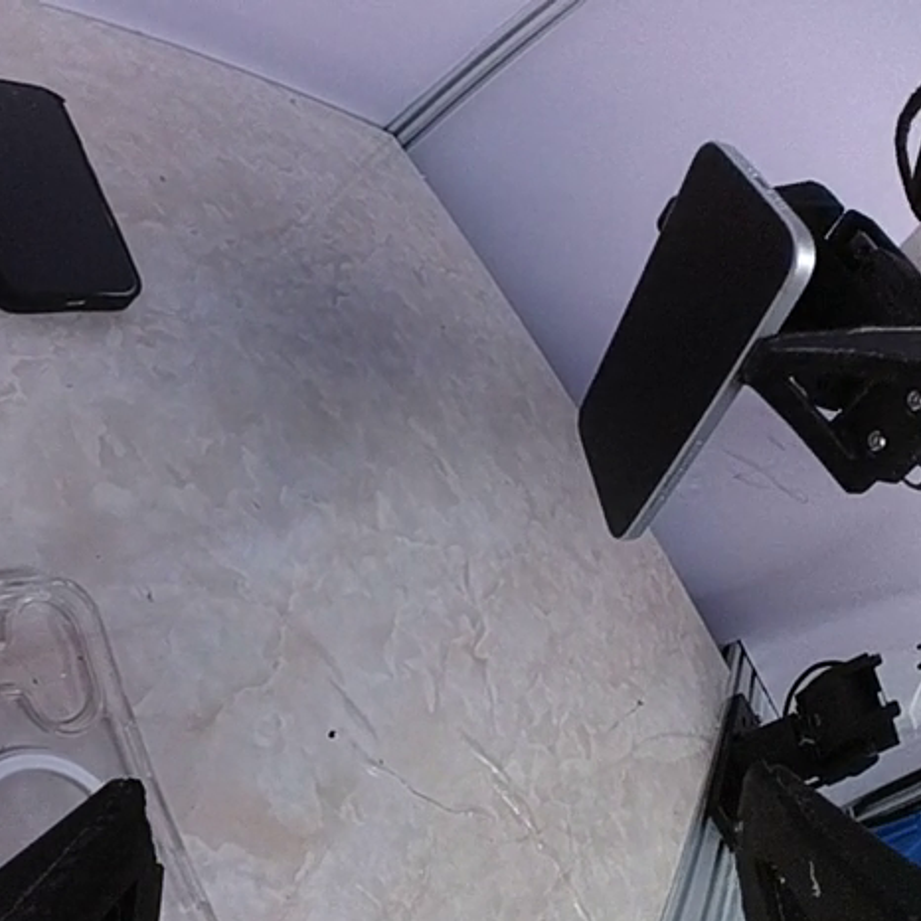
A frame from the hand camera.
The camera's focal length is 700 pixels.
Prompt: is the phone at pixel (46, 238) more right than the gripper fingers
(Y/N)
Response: N

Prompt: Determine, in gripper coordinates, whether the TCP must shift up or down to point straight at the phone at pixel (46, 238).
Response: up

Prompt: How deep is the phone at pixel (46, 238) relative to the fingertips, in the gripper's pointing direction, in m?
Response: 0.207 metres

